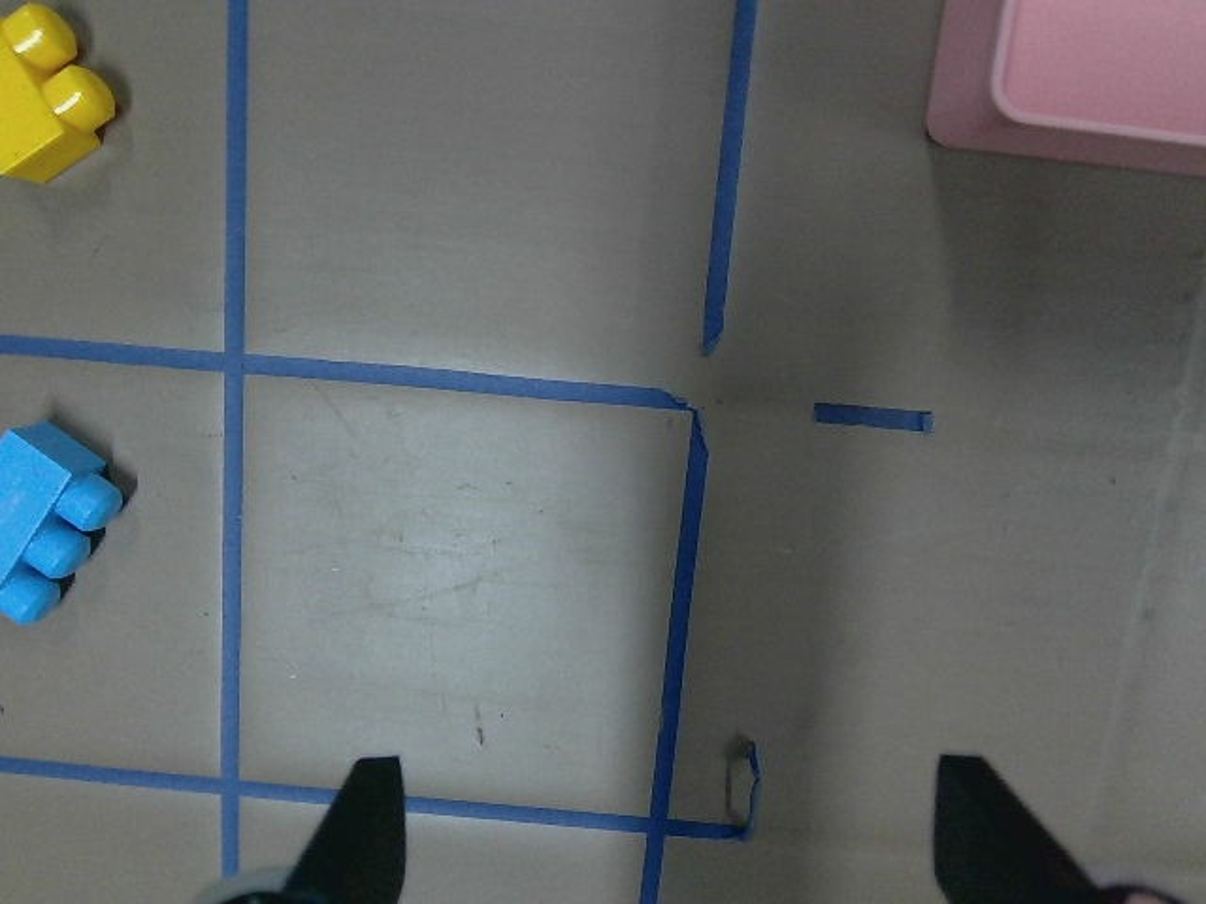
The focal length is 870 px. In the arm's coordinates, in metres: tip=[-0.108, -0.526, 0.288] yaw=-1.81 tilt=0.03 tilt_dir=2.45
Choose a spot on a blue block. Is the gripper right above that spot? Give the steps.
Blue block: pixel (46, 548)
Spot straight below the gripper: (643, 486)
Offset right in the picture ≈ -0.300 m
Offset up in the picture ≈ -0.022 m
Picture right, in the arm's axes = (cos(yaw), sin(yaw)) = (cos(-1.81), sin(-1.81)) = (-0.237, -0.972)
Picture up, in the arm's axes = (-sin(yaw), cos(yaw)) = (0.972, -0.237)
Move = offset right × picture right + offset up × picture up = -0.300 × (-0.237, -0.972) + (-0.022) × (0.972, -0.237) = (0.050, 0.297) m
New position = tip + move = (-0.108, -0.526) + (0.050, 0.297) = (-0.058, -0.229) m
Distance to move = √(0.050² + 0.297²) = 0.301 m
Lined up (within 0.02 m)? 0.301 ≥ 0.02, so no
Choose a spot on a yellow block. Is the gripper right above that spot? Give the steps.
Yellow block: pixel (46, 93)
Spot straight below the gripper: (643, 486)
Offset right in the picture ≈ -0.270 m
Offset up in the picture ≈ 0.194 m
Picture right, in the arm's axes = (cos(yaw), sin(yaw)) = (cos(-1.81), sin(-1.81)) = (-0.237, -0.972)
Picture up, in the arm's axes = (-sin(yaw), cos(yaw)) = (0.972, -0.237)
Move = offset right × picture right + offset up × picture up = -0.270 × (-0.237, -0.972) + 0.194 × (0.972, -0.237) = (0.253, 0.216) m
New position = tip + move = (-0.108, -0.526) + (0.253, 0.216) = (0.145, -0.310) m
Distance to move = √(0.253² + 0.216²) = 0.333 m
Lined up (within 0.02 m)? 0.333 ≥ 0.02, so no
